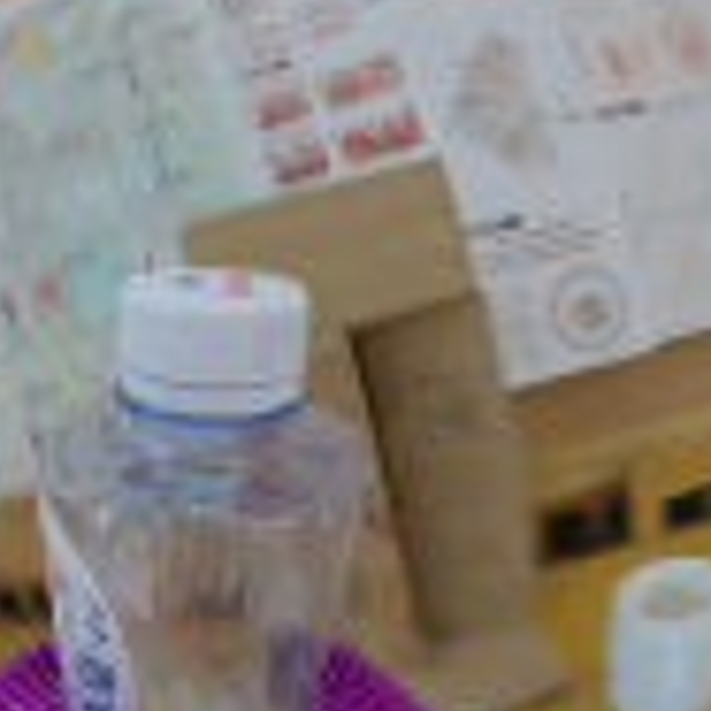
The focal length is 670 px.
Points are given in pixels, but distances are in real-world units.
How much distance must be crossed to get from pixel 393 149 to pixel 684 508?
19.72 inches

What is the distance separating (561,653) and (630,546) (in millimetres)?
208

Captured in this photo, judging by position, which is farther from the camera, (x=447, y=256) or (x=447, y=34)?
(x=447, y=34)

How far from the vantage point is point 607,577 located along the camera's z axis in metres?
0.605

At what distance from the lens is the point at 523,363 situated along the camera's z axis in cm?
66.7

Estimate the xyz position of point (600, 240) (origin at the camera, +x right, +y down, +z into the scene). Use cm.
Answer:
(25.4, -11.4, 64.3)

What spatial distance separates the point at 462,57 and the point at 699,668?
0.579 m

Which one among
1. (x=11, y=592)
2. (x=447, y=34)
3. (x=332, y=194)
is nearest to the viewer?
(x=332, y=194)

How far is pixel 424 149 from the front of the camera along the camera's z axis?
65.4 cm

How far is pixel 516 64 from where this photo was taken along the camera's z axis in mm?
630

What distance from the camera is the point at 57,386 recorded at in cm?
74.0

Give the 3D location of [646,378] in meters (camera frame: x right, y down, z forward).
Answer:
(0.322, 0.022, 0.681)

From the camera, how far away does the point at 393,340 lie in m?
0.535

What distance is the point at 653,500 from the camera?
650mm

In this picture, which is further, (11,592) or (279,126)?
(11,592)

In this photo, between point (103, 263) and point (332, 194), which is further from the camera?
point (103, 263)

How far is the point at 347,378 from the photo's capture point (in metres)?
0.490

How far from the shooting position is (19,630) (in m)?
0.740

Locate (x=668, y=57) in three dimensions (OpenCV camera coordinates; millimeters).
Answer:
(361, -314, 611)

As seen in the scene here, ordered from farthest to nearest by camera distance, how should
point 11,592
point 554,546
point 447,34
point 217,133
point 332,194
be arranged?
point 11,592
point 554,546
point 217,133
point 447,34
point 332,194

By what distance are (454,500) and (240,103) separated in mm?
452

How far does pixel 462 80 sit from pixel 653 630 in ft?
1.725

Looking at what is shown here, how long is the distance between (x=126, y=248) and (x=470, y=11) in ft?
1.510
